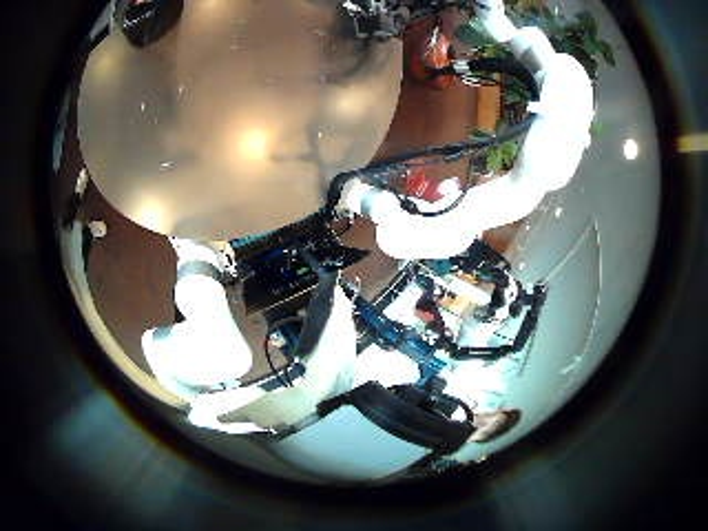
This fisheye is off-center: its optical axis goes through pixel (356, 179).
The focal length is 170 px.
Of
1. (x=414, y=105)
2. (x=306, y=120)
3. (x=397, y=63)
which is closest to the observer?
(x=306, y=120)

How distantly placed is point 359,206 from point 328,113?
0.262 metres

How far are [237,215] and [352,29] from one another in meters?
0.523

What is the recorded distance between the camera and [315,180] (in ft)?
1.303

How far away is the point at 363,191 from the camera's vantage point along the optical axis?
19.08 inches

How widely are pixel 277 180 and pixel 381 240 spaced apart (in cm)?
25.4

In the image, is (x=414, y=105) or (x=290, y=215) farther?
(x=414, y=105)

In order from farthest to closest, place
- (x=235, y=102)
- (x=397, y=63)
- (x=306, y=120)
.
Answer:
(x=397, y=63), (x=306, y=120), (x=235, y=102)

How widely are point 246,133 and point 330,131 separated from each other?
0.190m

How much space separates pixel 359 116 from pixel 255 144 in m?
0.276

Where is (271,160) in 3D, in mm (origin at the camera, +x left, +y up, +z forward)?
(171, 38, 312)

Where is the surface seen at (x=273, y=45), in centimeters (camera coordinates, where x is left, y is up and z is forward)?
(16.1, 25.9, 24.4)

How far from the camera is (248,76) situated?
237 millimetres

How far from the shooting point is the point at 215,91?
8.13 inches

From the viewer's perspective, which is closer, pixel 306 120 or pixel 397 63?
pixel 306 120

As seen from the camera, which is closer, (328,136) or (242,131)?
(242,131)

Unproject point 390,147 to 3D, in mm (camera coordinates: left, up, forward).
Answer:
(-380, 366, 1849)

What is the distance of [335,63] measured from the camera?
346 millimetres

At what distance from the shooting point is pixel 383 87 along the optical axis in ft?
1.559

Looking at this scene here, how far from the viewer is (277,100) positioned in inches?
11.35

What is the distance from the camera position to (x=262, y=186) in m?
0.312

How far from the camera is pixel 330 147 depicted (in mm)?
404

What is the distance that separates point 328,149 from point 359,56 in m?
0.267
